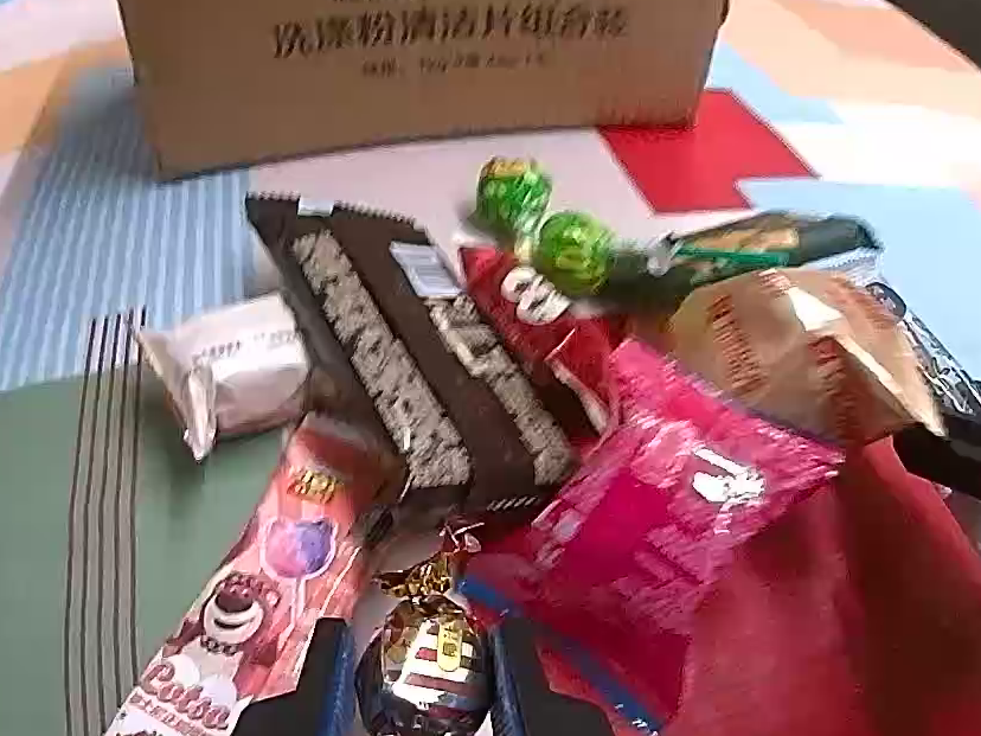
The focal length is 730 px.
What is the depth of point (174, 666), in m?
0.146
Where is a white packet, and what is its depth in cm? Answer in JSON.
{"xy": [229, 369], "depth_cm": 17.1}
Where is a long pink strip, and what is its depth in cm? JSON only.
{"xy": [241, 635], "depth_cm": 14.9}
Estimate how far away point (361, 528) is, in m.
0.164
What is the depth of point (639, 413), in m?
0.146
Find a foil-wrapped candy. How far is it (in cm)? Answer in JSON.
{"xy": [427, 685], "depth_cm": 10.7}
